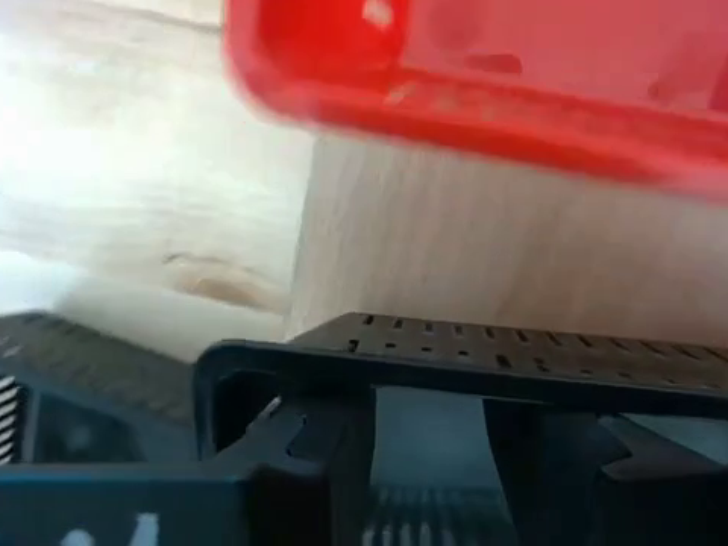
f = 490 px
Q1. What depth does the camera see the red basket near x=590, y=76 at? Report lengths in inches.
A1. Its depth is about 5.5 inches.

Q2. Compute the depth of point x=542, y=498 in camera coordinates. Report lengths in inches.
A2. Looks like 3.0 inches.

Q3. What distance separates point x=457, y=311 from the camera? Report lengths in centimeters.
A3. Maybe 12.9 centimeters.

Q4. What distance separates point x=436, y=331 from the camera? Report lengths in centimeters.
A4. The camera is 11.4 centimeters from point x=436, y=331.

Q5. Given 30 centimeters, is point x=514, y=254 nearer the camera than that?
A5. Yes.

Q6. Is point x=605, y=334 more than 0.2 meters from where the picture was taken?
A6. No.

